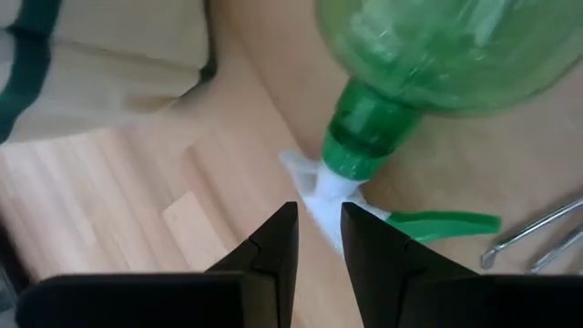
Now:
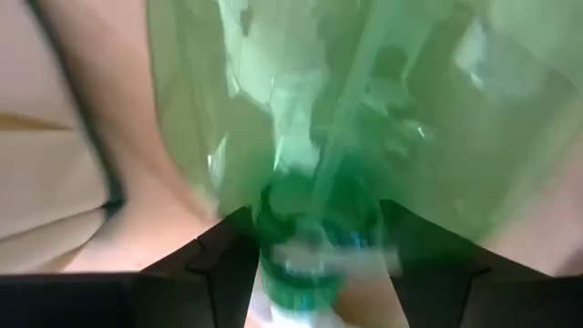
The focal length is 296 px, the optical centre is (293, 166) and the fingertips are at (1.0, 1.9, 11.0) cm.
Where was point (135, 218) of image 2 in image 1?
[216, 90]
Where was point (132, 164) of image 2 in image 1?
[223, 31]
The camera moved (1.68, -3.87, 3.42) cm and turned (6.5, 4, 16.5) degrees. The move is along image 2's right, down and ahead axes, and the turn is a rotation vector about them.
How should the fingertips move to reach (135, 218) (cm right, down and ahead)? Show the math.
Match in image 1: (216, 90)
Lens distortion: small
Without the rotation = (216, 90) rotated by (-6.5, -4, -16.5) degrees = (181, 151)
Disparity in y = 151 - 218 = -67 px
Pixels from centre = 151 - 166 = -15 px
Depth = (focal length * move down - pixels from centre * move ahead) / disparity = (296 * (-3.87) - (-15) * 3.42) / (-67) = (-1145.52 - (-51.3)) / (-67) = -1094.22 / (-67) = 16.3 cm
Right of the camera = (x - centre x) * depth / focal length = (135 - 293) * 16.3 / 296 = -8.7 cm
Down from the camera = (y - centre y) * depth / focal length = (218 - 166) * 16.3 / 296 = 2.9 cm
From the fingertips = (right, down, depth) - fingertips = (-8.7, 2.9, 16.3) - (1.0, 1.9, 11.0) = (-9.7, 1.0, 5.3) cm
Would closing now pinch that exact spot? no
